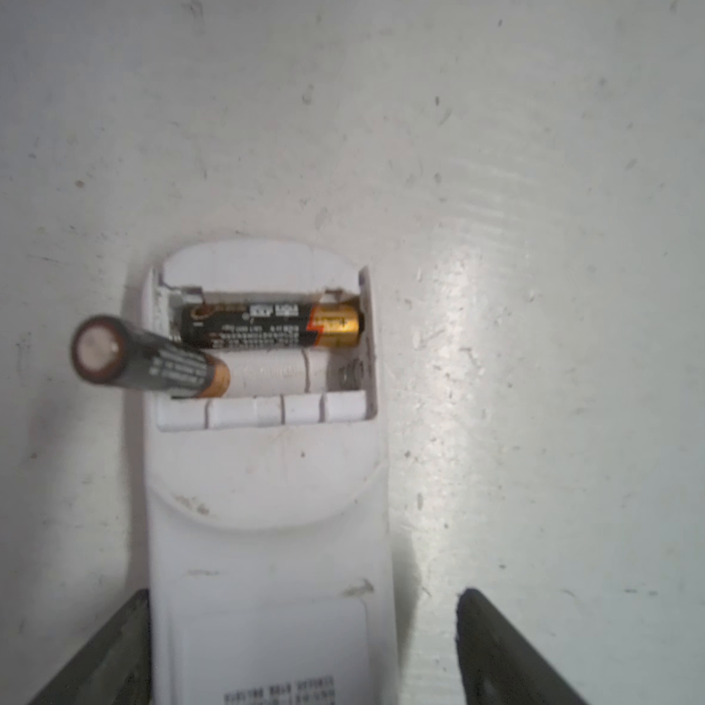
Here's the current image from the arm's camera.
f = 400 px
In the end effector frame, the vertical misalignment between the approach axis and the white remote control @ 267,515 is 2.5 cm up.
Counting only the direction the gripper points, the flat battery @ 267,325 is ahead of the jaw tips by 2.9 cm.
The gripper is lined up with the raised battery @ 142,362 once it moves 2.3 cm to the left and 6.2 cm up.
The raised battery @ 142,362 has a depth from the camera of 6.1 cm.
In the camera picture, the vertical way to aim at the flat battery @ 267,325 is up.
